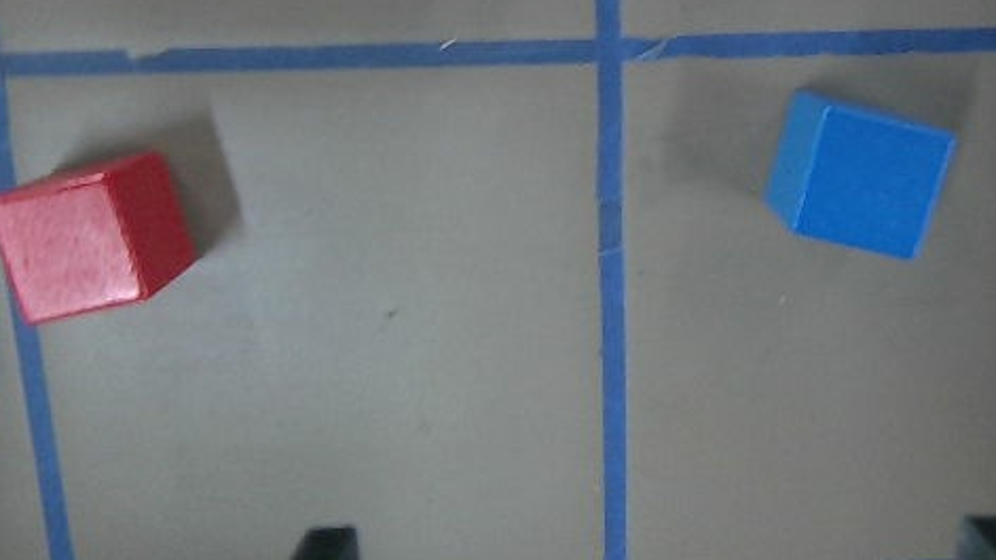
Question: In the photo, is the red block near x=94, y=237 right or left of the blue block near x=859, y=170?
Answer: left

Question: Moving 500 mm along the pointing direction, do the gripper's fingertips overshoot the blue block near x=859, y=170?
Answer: yes

